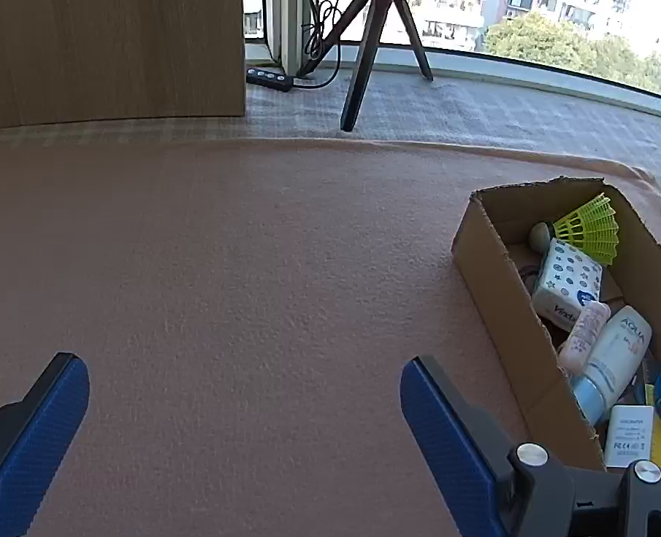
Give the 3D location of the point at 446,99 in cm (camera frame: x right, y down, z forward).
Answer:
(15.9, -21.5, 54.9)

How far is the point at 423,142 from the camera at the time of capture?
0.468 meters

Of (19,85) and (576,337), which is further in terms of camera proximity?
(19,85)

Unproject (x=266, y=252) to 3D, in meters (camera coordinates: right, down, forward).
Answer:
(-0.051, -0.013, 0.354)

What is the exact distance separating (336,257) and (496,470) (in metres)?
0.290

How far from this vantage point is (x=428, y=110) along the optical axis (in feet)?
1.729

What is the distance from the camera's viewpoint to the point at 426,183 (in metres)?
0.429

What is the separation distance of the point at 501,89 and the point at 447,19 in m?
0.128

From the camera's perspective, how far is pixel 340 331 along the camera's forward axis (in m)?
0.315

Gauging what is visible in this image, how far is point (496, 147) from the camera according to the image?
0.491 m

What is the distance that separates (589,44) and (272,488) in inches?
30.35

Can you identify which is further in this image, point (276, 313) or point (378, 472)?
point (276, 313)

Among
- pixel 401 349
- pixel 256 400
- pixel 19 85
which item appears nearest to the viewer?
pixel 256 400

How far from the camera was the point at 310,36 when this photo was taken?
503mm

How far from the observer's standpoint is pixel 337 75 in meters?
0.560

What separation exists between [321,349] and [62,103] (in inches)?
16.31

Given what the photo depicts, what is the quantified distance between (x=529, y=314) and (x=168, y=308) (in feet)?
0.811

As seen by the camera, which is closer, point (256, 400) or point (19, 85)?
point (256, 400)

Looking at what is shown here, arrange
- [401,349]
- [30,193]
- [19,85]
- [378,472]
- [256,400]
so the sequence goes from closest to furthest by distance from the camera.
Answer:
1. [378,472]
2. [256,400]
3. [401,349]
4. [30,193]
5. [19,85]

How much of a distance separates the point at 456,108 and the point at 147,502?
0.535m

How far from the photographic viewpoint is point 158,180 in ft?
1.303

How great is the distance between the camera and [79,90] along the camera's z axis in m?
0.429

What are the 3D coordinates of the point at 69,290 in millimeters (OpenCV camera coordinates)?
(-200, 19, 308)
